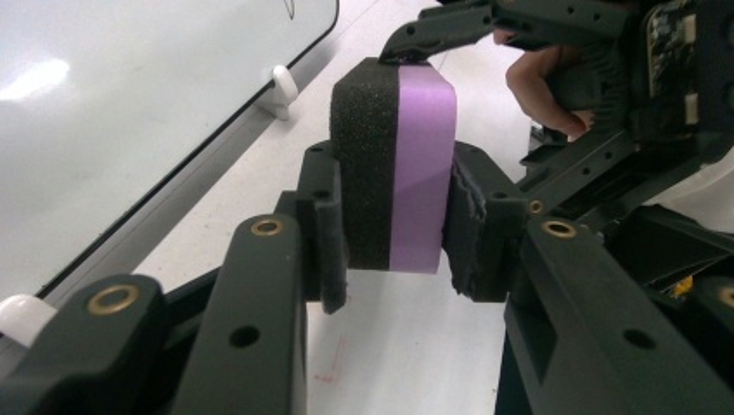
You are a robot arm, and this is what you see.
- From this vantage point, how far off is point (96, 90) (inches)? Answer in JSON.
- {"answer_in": 5.6}
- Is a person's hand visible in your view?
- Yes, at the upper right.
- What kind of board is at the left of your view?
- A glossy whiteboard.
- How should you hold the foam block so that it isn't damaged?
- Grip it gently but firmly by its sides, without squeezing hard enough to crush the foam.
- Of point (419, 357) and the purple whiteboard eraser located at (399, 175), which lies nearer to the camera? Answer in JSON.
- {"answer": "purple whiteboard eraser located at (399, 175)"}
